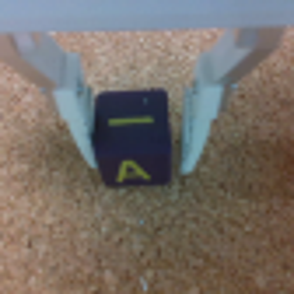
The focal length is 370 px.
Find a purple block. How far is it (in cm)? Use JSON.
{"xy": [131, 141], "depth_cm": 16.2}
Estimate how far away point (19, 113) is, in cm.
21.6
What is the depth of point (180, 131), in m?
0.206
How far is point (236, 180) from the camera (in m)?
0.190
